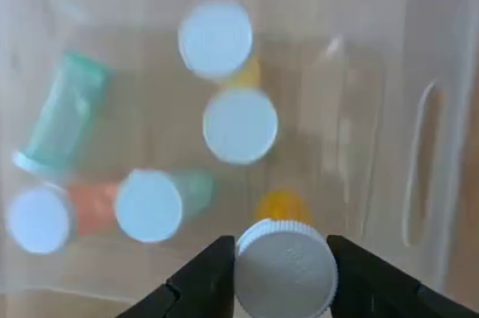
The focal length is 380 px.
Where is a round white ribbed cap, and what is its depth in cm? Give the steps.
Position in the image: (216, 32)
Edge pixels: (215, 0), (215, 78)
Size in the image = 78 − 0 = 78 px
True size ≈ 2.8 cm
Depth = focal length × true size / size in the image = 380 × 2.8 / 78 = 13.6 cm
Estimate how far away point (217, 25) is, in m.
0.133
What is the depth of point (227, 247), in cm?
9.5
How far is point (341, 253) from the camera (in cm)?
9.2
